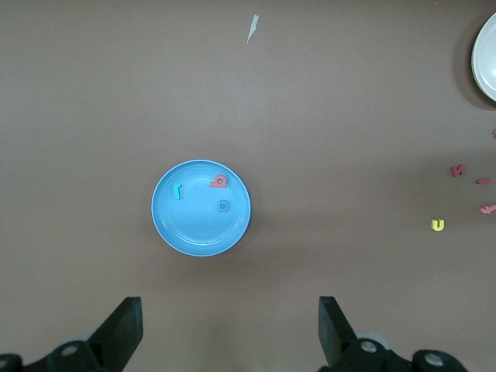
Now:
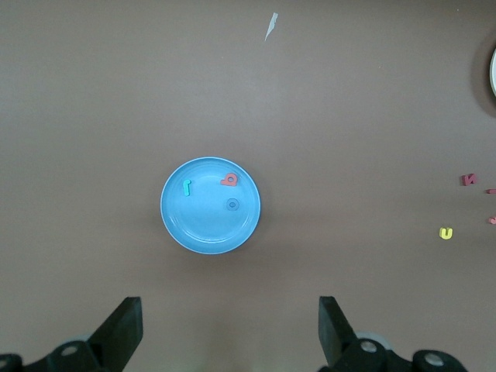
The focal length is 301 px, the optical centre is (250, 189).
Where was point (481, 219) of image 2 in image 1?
[472, 209]
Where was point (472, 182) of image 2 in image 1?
[461, 173]
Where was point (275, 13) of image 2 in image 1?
[256, 15]
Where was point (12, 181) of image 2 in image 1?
[5, 193]
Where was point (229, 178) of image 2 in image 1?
[219, 180]
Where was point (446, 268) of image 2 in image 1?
[440, 260]
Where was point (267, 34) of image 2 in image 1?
[249, 36]
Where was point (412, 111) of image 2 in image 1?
[397, 105]
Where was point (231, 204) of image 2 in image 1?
[222, 206]
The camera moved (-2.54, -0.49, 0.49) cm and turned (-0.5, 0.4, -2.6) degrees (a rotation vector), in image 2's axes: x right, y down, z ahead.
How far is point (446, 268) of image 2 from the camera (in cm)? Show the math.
Match in image 1: (440, 260)
Lens distortion: small
Without the rotation = (440, 260) rotated by (0.5, -0.4, 2.6) degrees = (433, 265)
Disparity in x = 433 − 446 = -13 px
Pixels from centre = 433 − 250 = 183 px
Depth = (focal length × move right − pixels from centre × move ahead) / disparity = (301 × (-2.54) − 183 × 0.49) / (-13) = (-764.54 − 89.67) / (-13) = -854.21 / (-13) = 65.7 cm
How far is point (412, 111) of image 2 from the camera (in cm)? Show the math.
Match in image 1: (397, 105)
Lens distortion: small
Without the rotation = (397, 105) rotated by (0.5, -0.4, 2.6) degrees = (398, 109)
Disparity in x = 398 − 412 = -14 px
Pixels from centre = 398 − 250 = 148 px
Depth = (focal length × move right − pixels from centre × move ahead) / disparity = (301 × (-2.54) − 148 × 0.49) / (-14) = (-764.54 − 72.52) / (-14) = -837.06 / (-14) = 59.8 cm
